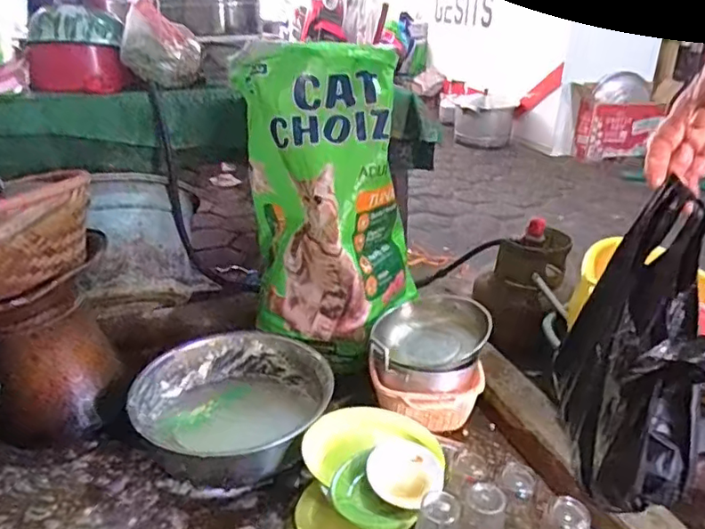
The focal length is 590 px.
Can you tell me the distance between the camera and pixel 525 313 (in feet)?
4.530

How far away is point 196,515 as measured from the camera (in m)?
1.015

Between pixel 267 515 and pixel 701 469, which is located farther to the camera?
pixel 701 469

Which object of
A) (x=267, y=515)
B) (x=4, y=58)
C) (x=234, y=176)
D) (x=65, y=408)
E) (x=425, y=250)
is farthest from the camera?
(x=234, y=176)

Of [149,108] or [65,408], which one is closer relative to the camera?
[65,408]

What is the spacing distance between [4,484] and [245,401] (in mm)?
460

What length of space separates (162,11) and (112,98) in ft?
1.024

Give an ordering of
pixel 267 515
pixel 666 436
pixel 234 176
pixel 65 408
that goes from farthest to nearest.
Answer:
pixel 234 176 → pixel 65 408 → pixel 267 515 → pixel 666 436

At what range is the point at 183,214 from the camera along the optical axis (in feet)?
4.637

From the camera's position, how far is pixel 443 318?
1.240 m

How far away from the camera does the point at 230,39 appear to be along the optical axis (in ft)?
5.117

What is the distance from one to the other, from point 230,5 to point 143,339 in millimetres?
926

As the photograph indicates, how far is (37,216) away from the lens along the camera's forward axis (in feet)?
3.091

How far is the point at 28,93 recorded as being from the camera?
4.398ft

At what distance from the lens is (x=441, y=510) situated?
2.838 ft

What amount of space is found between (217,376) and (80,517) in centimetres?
37.8

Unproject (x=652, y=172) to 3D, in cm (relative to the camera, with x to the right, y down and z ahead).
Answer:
(24.3, -7.5, 47.7)

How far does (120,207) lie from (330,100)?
522 millimetres

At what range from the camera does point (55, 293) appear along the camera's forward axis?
3.377ft

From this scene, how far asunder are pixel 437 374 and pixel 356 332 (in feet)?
0.692

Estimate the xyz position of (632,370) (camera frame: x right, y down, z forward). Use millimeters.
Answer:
(206, 78, 432)

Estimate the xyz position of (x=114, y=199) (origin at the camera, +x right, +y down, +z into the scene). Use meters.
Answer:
(-0.518, -0.140, 1.280)

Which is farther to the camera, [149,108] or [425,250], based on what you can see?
[425,250]
